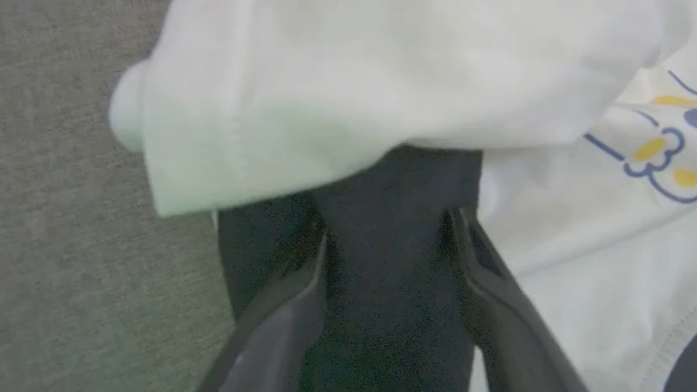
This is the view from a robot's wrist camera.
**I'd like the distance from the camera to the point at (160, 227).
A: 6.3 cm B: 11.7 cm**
B

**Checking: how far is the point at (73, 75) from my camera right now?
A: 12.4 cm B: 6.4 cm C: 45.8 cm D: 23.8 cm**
A

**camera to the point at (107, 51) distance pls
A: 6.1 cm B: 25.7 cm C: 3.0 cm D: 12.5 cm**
D

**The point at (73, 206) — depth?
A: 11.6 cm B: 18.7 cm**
A

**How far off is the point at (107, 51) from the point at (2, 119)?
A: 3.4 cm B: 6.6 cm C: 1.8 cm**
A

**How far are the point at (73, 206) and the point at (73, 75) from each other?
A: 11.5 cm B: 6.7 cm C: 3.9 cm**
C

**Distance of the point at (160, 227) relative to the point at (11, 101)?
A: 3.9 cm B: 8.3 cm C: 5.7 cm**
C

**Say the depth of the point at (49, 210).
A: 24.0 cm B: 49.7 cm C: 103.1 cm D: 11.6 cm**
D

